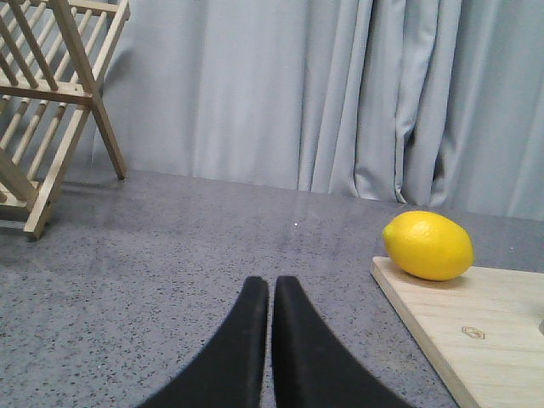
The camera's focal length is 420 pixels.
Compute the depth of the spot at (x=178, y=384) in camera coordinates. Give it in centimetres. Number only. 7
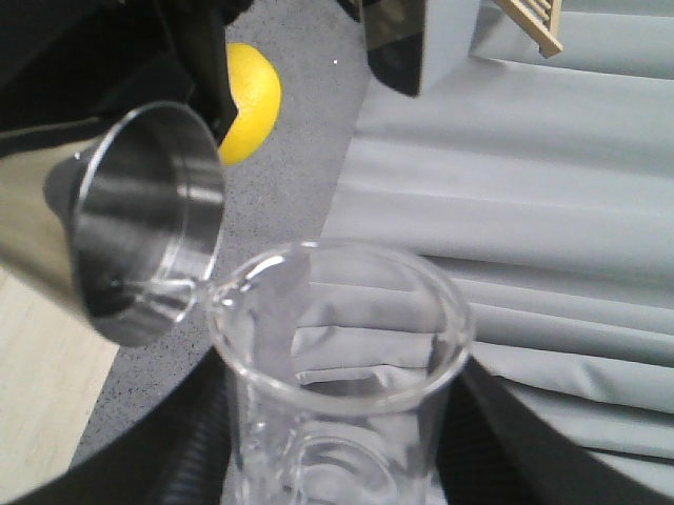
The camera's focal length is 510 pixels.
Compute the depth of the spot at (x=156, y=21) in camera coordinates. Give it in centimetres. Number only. 12
